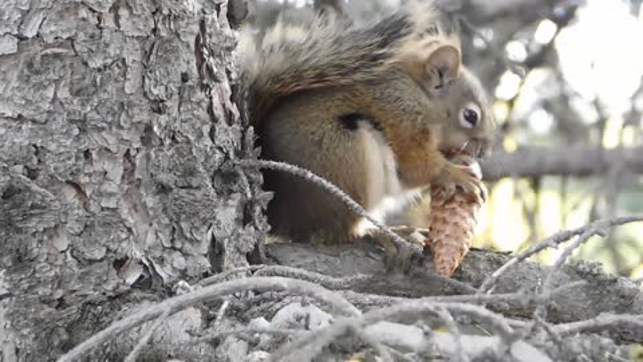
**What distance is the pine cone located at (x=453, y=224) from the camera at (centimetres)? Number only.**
72.7

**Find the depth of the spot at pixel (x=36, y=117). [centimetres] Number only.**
64.0

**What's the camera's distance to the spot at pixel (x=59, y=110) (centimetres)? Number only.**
64.2

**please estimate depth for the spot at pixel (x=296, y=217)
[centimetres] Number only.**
79.0

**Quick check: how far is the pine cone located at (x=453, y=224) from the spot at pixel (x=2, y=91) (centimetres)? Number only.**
21.6

